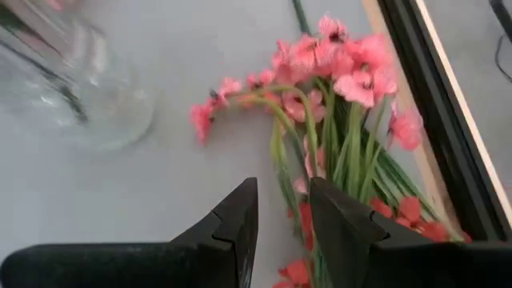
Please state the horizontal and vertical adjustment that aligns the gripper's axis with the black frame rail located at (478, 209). Translate 0.156 meters right and 0.057 meters down.
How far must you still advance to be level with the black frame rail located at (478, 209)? Still 0.067 meters.
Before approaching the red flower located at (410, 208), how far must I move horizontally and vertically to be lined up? Shift 0.091 meters right and 0.043 meters down.
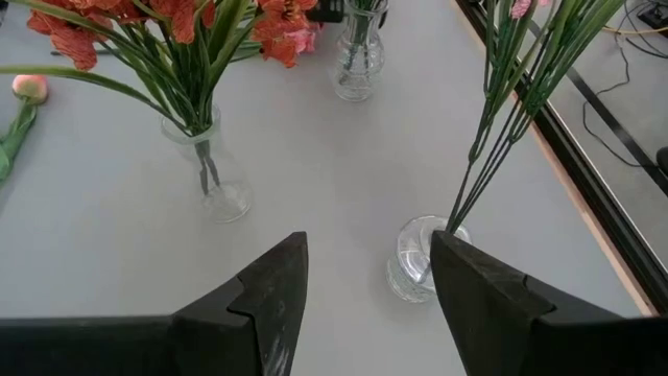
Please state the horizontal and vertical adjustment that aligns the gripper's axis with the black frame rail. Translate 0.344 meters right and 0.161 meters down.
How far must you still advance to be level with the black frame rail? Still 0.231 meters.
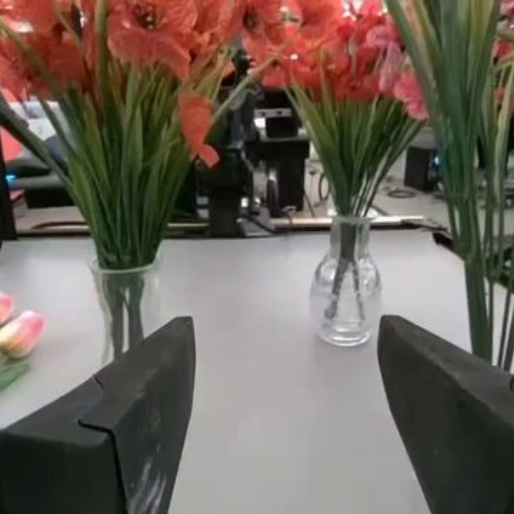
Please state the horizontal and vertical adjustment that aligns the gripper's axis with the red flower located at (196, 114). Translate 0.031 meters left and 0.043 meters up.
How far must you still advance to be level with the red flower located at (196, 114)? Still 0.131 meters.
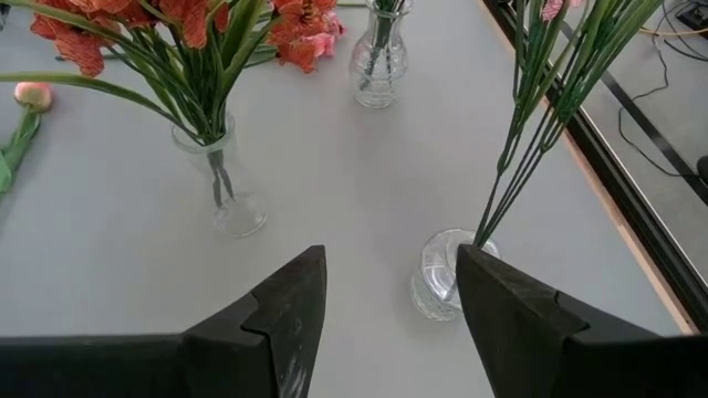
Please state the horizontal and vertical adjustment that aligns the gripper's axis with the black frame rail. Translate 0.343 meters right and 0.149 meters down.
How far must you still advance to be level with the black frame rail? Still 0.244 meters.
